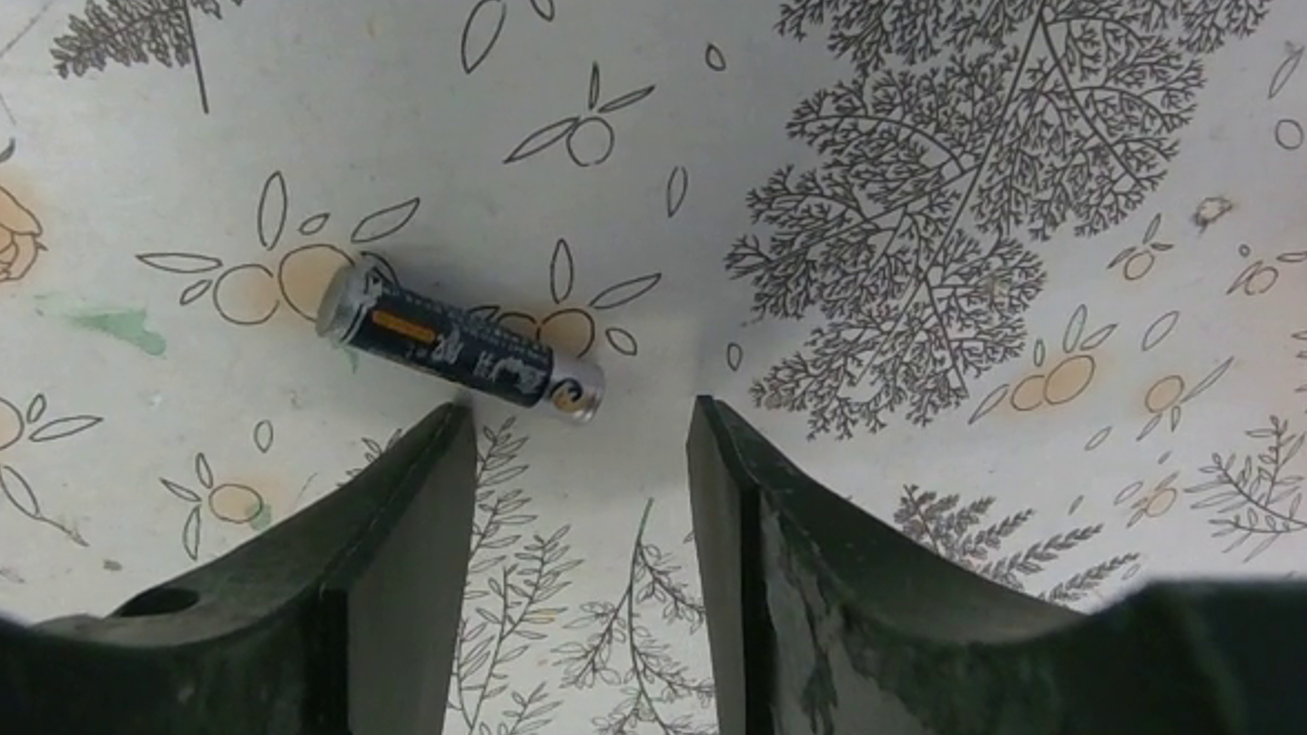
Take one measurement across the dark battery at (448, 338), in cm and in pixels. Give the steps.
Physical size: about 4.4 cm
Edges: (327, 293), (601, 396)
Size in pixels = sqrt((601 - 327)^2 + (396 - 293)^2) = 293 px
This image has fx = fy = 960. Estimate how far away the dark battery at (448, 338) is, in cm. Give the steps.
Depth = focal length * physical size / size in pixels = 960 * 4.4 / 293 = 14.4 cm
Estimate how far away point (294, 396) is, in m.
0.14
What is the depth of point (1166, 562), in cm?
21.6
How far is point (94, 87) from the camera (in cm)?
11.1
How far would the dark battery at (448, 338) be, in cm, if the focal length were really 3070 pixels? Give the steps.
Depth = focal length * physical size / size in pixels = 3070 * 4.4 / 293 = 46.1 cm
